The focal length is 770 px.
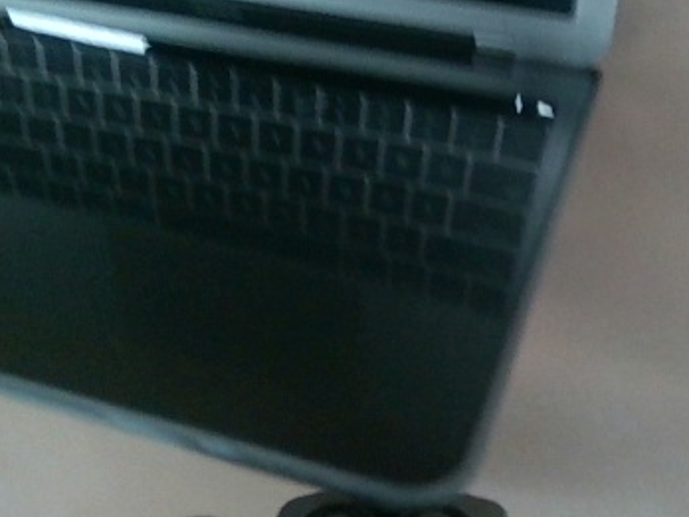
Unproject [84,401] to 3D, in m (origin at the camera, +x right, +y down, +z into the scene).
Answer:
(-0.041, 0.022, 0.131)

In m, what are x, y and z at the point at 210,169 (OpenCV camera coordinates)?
(-0.033, -0.023, 0.200)

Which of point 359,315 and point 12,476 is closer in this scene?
point 359,315

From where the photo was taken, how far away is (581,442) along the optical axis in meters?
0.358

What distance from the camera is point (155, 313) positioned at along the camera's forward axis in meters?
0.150

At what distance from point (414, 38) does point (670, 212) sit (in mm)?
120

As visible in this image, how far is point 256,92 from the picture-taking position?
0.798 feet

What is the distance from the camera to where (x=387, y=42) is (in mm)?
285

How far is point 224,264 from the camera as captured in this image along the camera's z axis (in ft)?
0.539

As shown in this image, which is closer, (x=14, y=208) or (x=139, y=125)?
(x=14, y=208)

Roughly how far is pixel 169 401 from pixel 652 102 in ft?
0.691

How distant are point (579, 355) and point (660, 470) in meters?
0.072

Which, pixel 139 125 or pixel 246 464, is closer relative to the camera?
pixel 246 464

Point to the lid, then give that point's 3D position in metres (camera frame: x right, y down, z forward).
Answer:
(220, 246), at (-0.026, -0.003, 0.170)

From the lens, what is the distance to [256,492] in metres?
0.465

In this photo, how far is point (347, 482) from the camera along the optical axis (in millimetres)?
118

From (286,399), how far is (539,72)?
0.181 meters

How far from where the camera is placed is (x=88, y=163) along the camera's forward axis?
0.656ft
